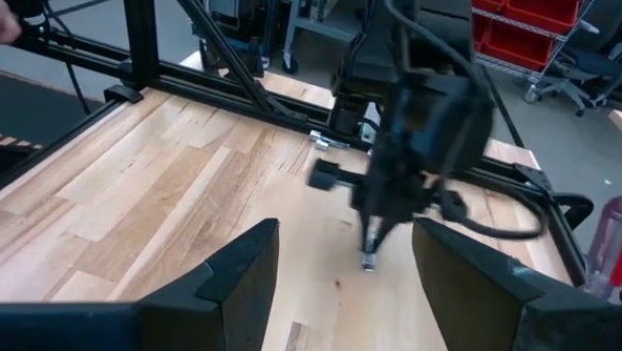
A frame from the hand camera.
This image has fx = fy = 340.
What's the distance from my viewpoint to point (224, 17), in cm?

About 238.6 centimetres.

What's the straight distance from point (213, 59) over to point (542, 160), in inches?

It comes to 99.8 inches.

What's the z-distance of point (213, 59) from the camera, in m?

Maybe 0.678 metres.

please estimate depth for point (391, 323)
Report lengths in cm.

Point (391, 323) sits about 36.7 centimetres away.

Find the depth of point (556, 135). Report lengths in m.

Maybe 2.769 metres.

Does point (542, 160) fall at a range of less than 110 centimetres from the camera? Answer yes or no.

No

